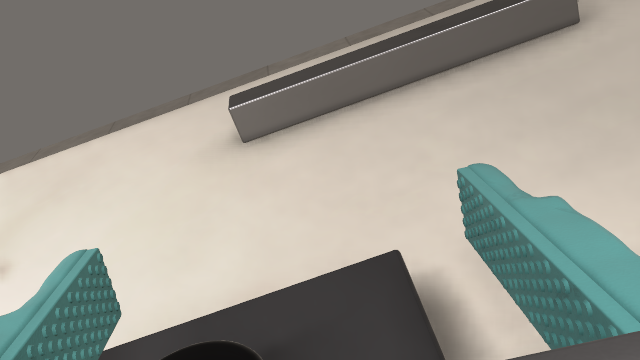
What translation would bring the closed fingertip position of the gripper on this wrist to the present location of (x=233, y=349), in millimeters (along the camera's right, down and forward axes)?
(-15, 31, -7)

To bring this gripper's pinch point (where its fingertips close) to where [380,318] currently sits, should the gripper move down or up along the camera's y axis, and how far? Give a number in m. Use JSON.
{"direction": "down", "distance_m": 0.028}

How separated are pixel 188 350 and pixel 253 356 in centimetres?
2.4

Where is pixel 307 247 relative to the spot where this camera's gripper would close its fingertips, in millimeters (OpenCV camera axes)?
(5, 14, 107)

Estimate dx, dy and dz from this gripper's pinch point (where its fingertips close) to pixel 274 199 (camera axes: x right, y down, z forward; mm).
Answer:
(-16, -8, 163)

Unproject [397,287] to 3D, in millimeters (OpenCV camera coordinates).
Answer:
(28, 39, 214)

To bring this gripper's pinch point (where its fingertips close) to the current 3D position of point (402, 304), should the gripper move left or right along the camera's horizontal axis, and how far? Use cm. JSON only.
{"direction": "right", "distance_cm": 3.9}

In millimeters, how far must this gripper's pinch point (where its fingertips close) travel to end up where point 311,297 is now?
48

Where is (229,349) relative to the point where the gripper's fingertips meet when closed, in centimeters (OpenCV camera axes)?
(-1.7, 3.1, -0.6)

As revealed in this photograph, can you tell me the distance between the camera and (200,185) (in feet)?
1.313

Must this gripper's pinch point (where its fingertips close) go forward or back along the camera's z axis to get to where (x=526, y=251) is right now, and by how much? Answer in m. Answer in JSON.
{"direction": "back", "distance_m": 0.057}

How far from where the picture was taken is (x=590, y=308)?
0.101 meters

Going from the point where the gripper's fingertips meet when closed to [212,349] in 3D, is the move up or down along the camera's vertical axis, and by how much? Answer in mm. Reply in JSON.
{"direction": "down", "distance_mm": 32}

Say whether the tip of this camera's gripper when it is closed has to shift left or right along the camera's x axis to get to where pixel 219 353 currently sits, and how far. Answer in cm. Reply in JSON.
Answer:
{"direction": "left", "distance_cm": 2.0}

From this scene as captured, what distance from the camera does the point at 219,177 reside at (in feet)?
1.316

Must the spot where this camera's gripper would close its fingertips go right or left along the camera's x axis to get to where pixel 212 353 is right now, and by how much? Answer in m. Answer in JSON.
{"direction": "left", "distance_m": 0.022}

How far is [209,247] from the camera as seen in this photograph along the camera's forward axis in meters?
0.323

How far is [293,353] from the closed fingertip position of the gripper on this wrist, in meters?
0.043
